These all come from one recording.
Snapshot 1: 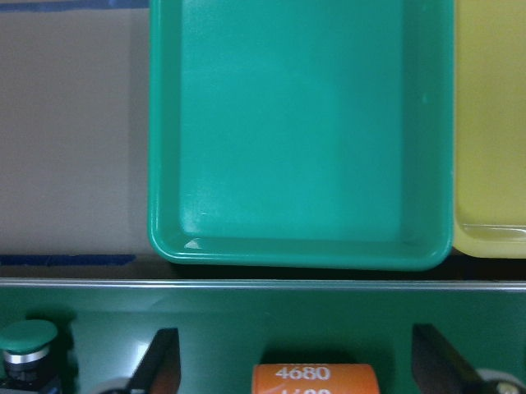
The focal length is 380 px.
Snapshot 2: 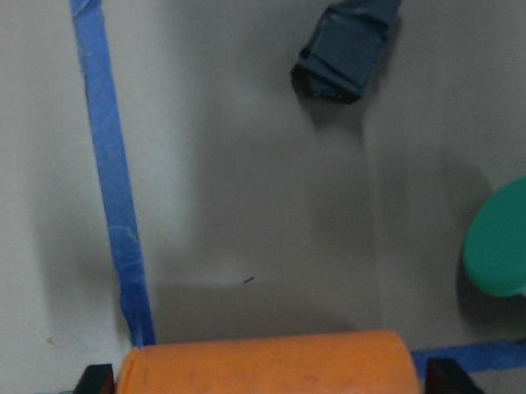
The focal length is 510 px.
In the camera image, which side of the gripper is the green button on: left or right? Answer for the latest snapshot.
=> right
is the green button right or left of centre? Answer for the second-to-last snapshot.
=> left
